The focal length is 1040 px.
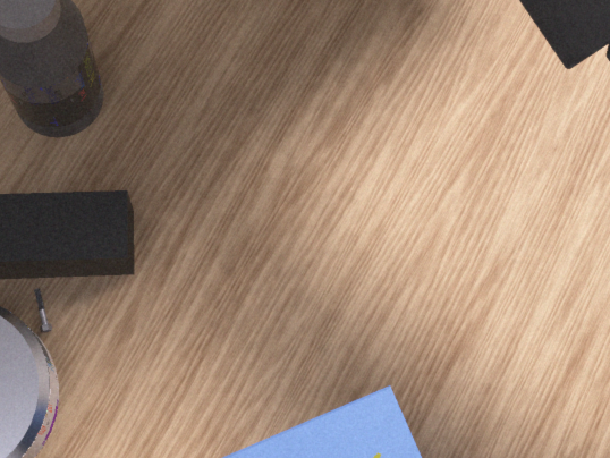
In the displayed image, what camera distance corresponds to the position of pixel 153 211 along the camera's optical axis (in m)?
0.518

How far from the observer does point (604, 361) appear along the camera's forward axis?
51.4 centimetres

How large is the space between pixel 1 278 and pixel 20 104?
0.275 ft

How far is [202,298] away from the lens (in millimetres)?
508

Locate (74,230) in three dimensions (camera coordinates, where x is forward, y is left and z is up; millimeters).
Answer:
(476, 105, -1)

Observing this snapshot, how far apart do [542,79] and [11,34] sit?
0.276m

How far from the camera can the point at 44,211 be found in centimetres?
47.8

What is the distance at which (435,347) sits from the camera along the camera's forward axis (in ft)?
1.673

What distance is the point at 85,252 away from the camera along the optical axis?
1.555 ft

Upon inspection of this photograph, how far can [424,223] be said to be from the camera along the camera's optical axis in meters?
0.526

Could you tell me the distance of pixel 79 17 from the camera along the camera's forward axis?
1.504 ft

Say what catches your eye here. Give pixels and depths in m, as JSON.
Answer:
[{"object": "bottle", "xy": [41, 51], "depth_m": 0.442}, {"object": "block", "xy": [56, 235], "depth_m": 0.475}, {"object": "bolt", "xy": [42, 312], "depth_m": 0.497}]

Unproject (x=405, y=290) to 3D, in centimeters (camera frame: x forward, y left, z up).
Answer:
(51.6, -5.0, -3.0)
